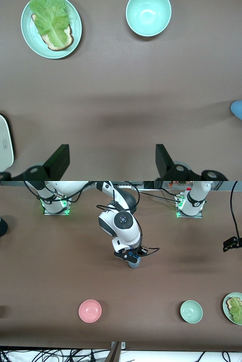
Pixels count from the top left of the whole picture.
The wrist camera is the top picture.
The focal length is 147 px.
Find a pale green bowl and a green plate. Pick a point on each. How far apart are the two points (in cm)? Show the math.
Pale green bowl: at (148, 17), depth ≈ 47.5 cm
Green plate: at (75, 34), depth ≈ 49.1 cm
Difference in the image plane ≈ 24.7 cm
Depth difference = 49.1 - 47.5 = 1.6 cm
Straight-line distance = √(difference in the image plane² + depth difference²) = √(24.7² + 1.6²) = 24.8 cm
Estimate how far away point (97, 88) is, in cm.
53.3
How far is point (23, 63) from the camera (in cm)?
52.2
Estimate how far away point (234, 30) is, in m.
0.484
